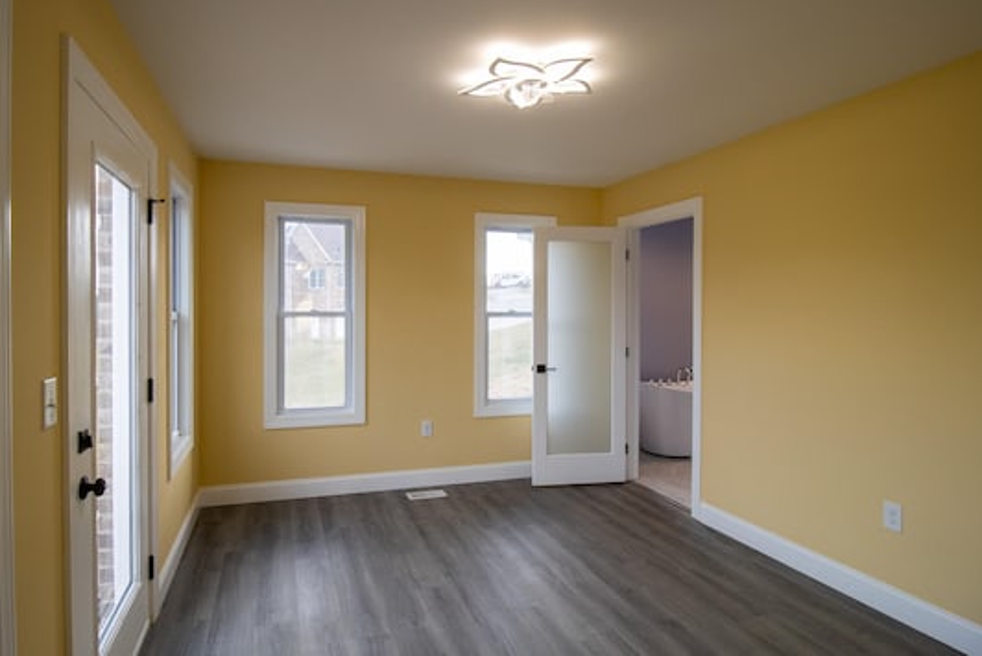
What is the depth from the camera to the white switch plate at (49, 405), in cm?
147.7
